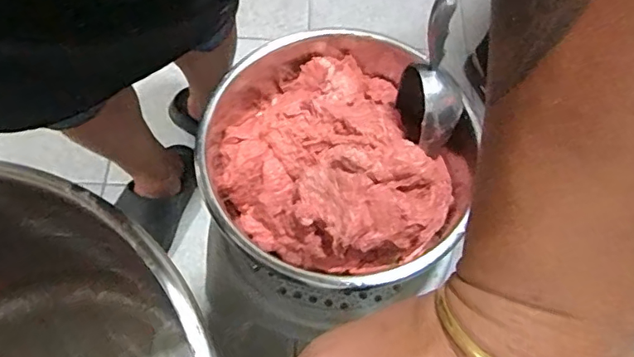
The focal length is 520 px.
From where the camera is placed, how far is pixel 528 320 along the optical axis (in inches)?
5.89

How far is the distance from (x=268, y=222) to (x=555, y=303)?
394 millimetres

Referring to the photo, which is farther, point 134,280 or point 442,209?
point 134,280

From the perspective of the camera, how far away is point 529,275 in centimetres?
14.8

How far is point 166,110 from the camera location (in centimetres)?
112.7

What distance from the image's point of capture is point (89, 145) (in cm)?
85.3

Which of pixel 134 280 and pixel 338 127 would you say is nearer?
pixel 338 127

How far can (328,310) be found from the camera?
53.2 cm

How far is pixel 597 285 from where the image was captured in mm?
144

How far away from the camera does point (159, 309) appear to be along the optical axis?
0.656 metres

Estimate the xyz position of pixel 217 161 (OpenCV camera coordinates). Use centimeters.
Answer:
(-9.8, -1.7, 52.3)

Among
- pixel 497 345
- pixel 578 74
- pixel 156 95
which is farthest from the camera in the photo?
pixel 156 95

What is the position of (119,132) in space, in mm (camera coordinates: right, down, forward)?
(-323, -76, 881)

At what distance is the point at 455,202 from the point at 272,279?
0.673 ft

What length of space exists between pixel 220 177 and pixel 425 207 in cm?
19.9

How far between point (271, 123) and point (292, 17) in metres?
0.861

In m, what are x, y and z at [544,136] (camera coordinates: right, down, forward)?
(0.062, -0.011, 0.138)

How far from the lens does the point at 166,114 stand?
1.126m

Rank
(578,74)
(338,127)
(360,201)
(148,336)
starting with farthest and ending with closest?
(148,336), (338,127), (360,201), (578,74)

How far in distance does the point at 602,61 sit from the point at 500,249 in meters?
0.059

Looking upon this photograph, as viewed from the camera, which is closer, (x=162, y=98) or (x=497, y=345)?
(x=497, y=345)

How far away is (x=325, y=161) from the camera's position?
1.576 ft

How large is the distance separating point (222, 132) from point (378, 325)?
0.381 meters
